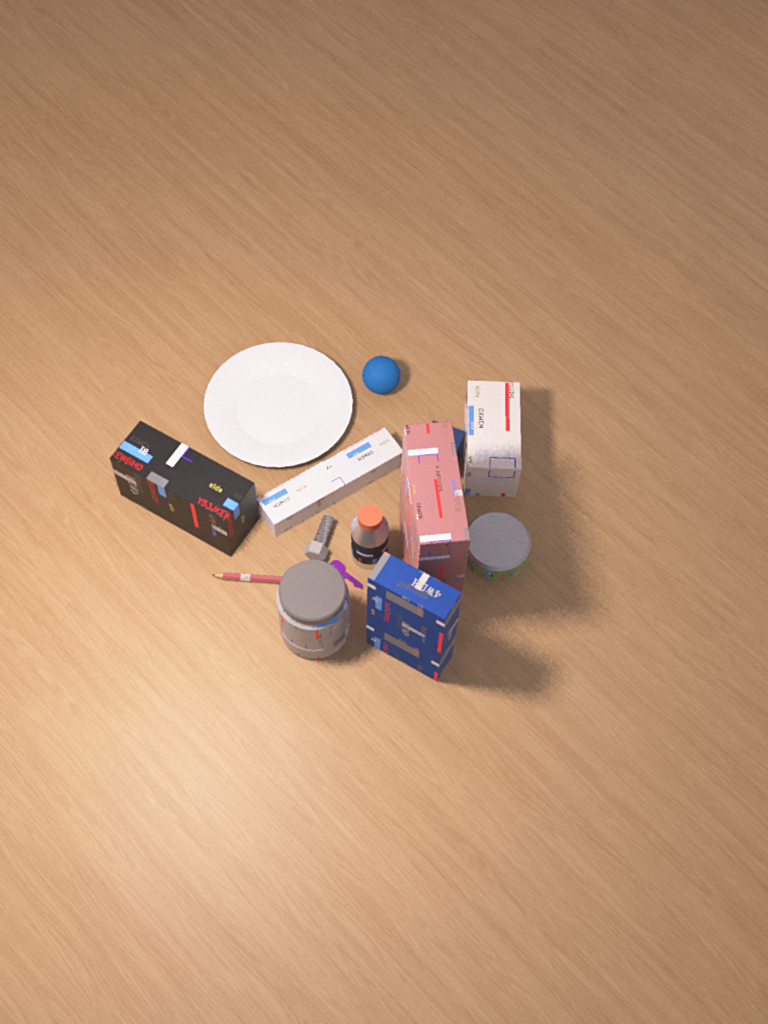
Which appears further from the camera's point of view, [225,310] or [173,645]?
[225,310]

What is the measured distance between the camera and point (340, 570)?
1719mm

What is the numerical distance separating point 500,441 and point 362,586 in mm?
253

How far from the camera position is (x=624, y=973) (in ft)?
4.902

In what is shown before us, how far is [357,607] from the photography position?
169.9cm

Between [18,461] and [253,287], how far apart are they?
0.412m

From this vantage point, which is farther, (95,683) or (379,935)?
(95,683)

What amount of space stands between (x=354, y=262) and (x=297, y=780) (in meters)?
0.765

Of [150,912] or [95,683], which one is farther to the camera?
[95,683]

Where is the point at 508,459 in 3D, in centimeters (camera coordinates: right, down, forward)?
(15.7, -6.6, 172.1)

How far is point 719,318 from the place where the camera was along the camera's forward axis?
6.305 feet

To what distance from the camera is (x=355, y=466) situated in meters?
1.755

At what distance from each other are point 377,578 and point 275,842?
32.6 centimetres

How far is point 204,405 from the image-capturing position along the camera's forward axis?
1.815 metres

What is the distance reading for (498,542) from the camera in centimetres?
170.6

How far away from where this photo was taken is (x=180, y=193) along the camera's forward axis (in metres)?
2.014

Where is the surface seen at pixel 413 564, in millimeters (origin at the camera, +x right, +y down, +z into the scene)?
(35, 62, 1604)
